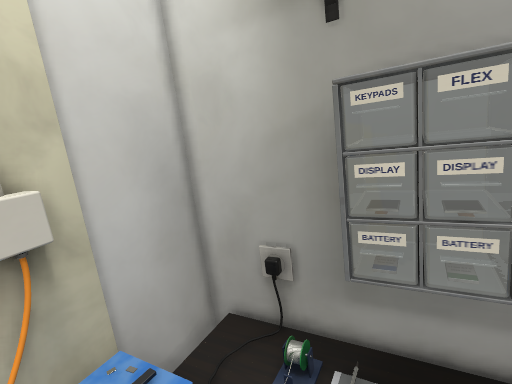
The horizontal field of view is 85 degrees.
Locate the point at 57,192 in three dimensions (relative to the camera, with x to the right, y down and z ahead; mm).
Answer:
(-330, 1, 468)

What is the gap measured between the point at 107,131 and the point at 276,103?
346 millimetres

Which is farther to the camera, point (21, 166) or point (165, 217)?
point (165, 217)

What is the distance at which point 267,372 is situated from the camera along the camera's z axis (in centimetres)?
57.9

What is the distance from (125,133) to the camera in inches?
23.26

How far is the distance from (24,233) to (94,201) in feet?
0.487

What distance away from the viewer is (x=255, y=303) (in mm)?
753

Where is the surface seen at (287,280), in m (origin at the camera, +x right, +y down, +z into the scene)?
(0.076, 0.213, 0.675)

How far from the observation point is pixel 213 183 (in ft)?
2.380

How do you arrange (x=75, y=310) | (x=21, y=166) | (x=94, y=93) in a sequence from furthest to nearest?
(x=94, y=93)
(x=75, y=310)
(x=21, y=166)

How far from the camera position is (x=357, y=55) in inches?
19.60

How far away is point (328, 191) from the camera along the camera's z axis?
0.582m

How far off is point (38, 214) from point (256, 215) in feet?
1.382

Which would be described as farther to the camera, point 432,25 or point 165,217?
point 165,217

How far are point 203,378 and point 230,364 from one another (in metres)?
0.061

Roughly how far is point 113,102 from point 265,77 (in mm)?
314

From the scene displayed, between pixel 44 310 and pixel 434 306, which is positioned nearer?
pixel 44 310

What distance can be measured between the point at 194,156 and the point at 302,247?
1.175 ft

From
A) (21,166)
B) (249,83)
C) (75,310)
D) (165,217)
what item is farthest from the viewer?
(165,217)

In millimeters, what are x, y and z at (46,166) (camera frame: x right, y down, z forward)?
(-339, -41, 454)

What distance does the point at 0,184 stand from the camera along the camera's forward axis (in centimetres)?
39.3

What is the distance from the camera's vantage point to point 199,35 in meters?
0.642

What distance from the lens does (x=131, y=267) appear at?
601 millimetres
